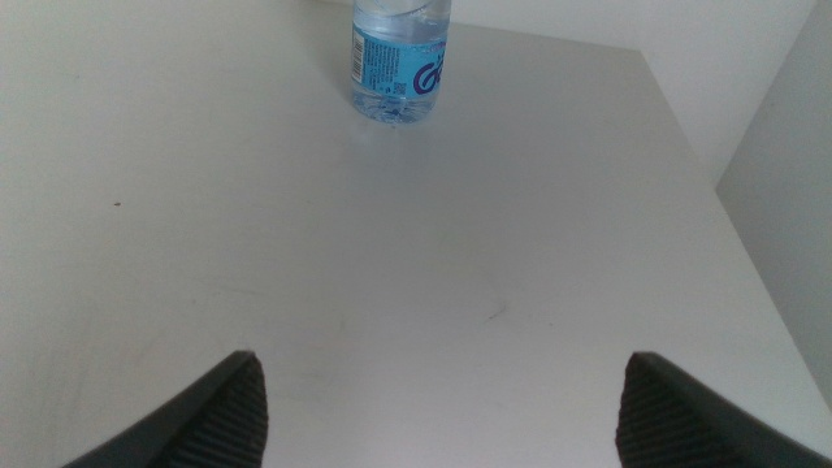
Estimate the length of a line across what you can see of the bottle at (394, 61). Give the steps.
True size: about 6.3 cm
Edge pixels: (352, 61), (443, 61)
Size in the image = 443 - 352 = 91 px
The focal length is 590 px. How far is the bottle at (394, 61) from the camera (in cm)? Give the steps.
Distance = focal length * true size / size in the image = 590 * 6.3 / 91 = 40.8 cm
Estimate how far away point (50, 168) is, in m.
0.350
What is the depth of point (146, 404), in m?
0.239
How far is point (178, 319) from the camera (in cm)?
27.5
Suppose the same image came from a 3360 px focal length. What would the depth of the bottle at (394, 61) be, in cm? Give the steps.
Distance = focal length * true size / size in the image = 3360 * 6.3 / 91 = 232.6 cm
